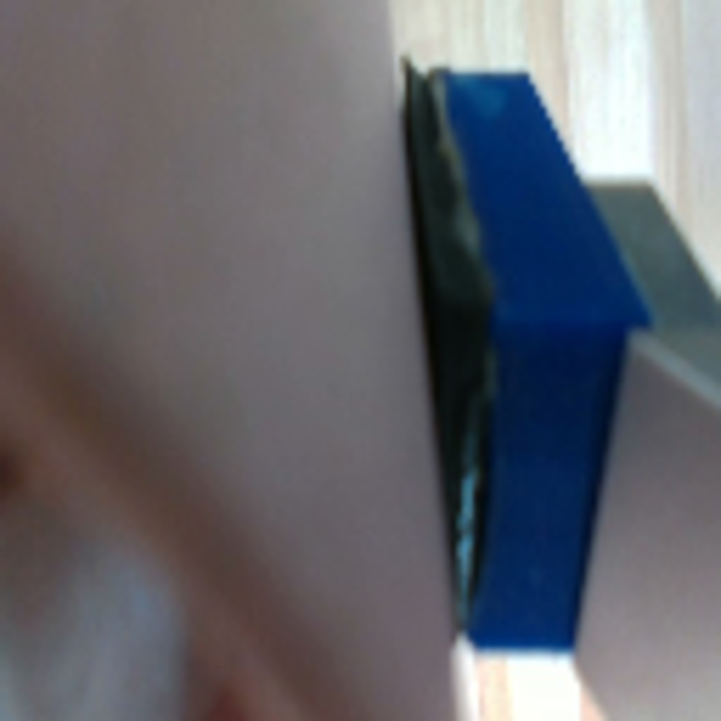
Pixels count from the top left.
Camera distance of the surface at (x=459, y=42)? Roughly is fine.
It's 59 cm away.
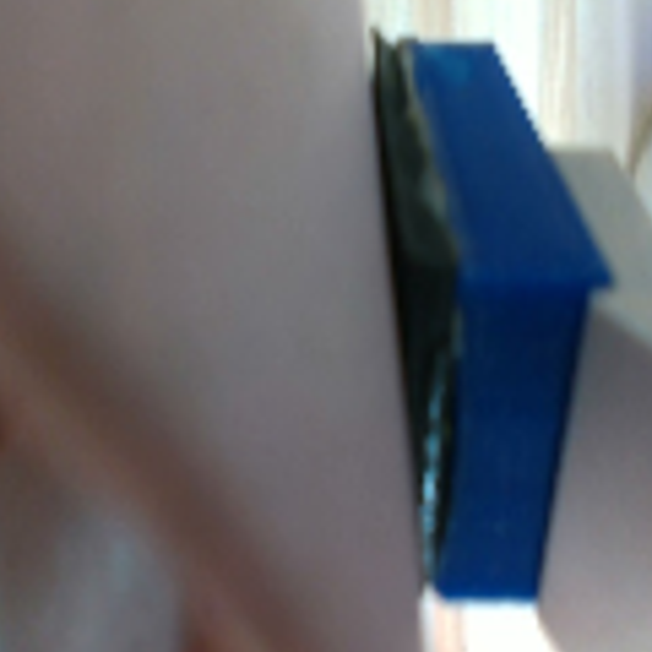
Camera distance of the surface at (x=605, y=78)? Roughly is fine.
It's 53 cm away.
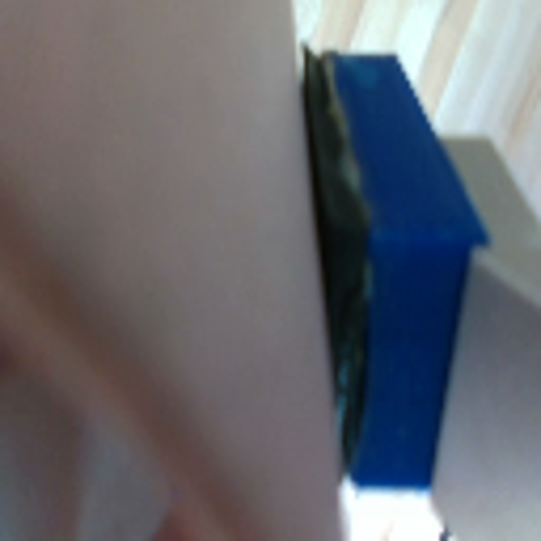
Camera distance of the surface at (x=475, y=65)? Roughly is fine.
It's 48 cm away.
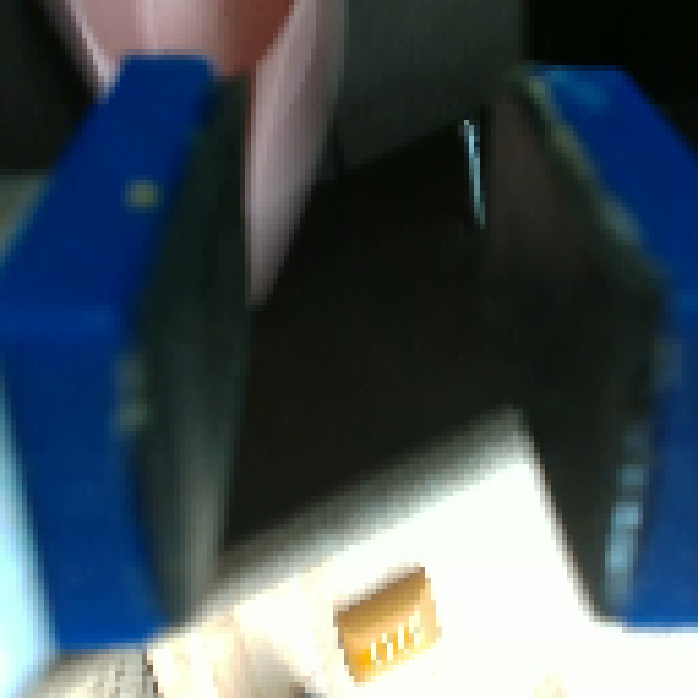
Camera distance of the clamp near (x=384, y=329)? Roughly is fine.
It's 47 cm away.
